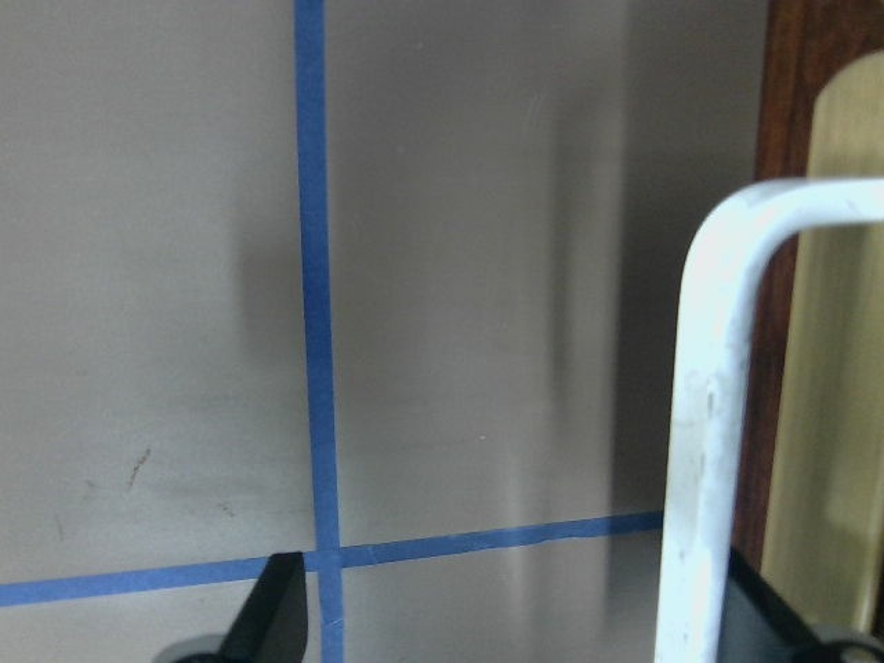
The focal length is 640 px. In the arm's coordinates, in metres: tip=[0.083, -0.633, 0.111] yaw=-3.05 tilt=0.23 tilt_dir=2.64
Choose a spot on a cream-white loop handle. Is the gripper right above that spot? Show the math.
Cream-white loop handle: at (705, 416)
Where the gripper would land: (424, 406)
Offset right in the image ≈ 0.037 m
Offset up in the image ≈ 0.046 m
Image right, in the arm's axes = (cos(yaw), sin(yaw)) = (cos(-3.05), sin(-3.05)) = (-0.996, -0.091)
Image up, in the arm's axes = (-sin(yaw), cos(yaw)) = (0.091, -0.996)
Move = offset right · image right + offset up · image up = 0.037 · (-0.996, -0.091) + 0.046 · (0.091, -0.996) = (-0.033, -0.049) m
Target = tip + move = (0.083, -0.633) + (-0.033, -0.049) = (0.050, -0.682) m
Length of the move = √((-0.033)² + (-0.049)²) = 0.059 m
Lined up (within 0.02 m)? 0.059 ≥ 0.02, so no
